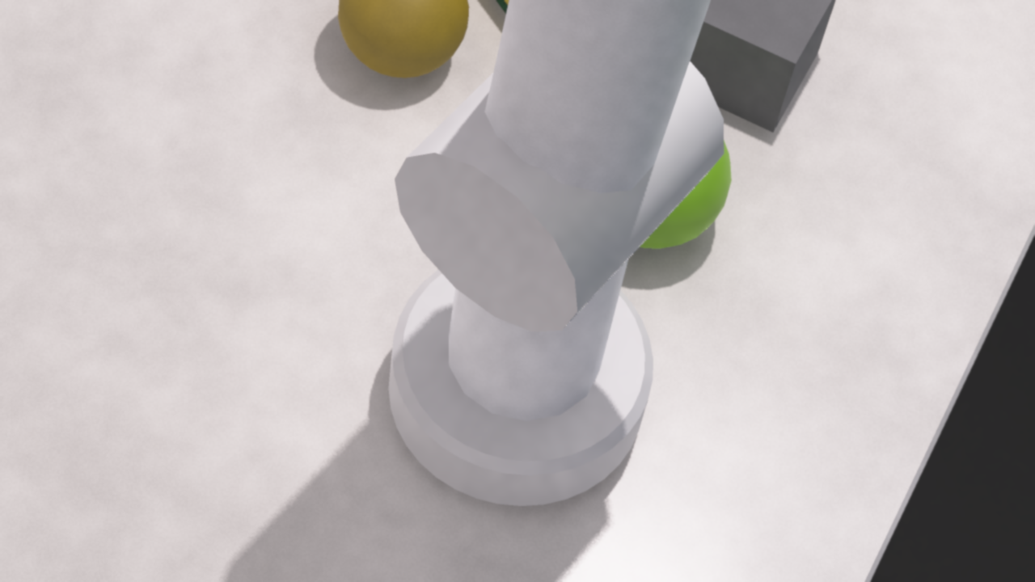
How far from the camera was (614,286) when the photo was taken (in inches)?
33.92

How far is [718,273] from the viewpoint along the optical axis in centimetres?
101.0

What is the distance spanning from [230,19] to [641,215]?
1.035 ft

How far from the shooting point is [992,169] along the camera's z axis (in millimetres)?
1052

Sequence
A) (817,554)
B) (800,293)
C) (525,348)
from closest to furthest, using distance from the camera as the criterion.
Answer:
(525,348) → (817,554) → (800,293)

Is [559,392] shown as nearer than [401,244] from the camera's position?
Yes

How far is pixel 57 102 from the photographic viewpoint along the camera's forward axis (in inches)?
40.26

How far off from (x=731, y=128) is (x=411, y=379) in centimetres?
21.0

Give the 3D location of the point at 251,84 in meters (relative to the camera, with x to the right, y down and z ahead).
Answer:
(-0.116, -0.090, 1.037)

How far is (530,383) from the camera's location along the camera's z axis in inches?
35.39

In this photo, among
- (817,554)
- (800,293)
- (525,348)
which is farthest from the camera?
(800,293)

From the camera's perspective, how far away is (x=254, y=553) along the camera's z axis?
36.32 inches

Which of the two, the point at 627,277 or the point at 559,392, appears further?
the point at 627,277

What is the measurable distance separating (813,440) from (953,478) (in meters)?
1.04

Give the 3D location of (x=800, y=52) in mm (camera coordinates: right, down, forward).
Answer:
(120, -101, 1010)

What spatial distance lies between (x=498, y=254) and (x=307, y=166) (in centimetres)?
23.0

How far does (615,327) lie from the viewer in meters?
0.95

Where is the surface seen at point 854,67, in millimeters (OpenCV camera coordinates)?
(152, -101, 1074)

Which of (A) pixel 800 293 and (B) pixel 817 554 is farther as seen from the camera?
(A) pixel 800 293

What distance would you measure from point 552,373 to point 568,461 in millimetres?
42

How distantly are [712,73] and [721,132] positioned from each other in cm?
21.4

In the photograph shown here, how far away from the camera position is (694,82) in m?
0.81

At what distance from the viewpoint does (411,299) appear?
0.95m
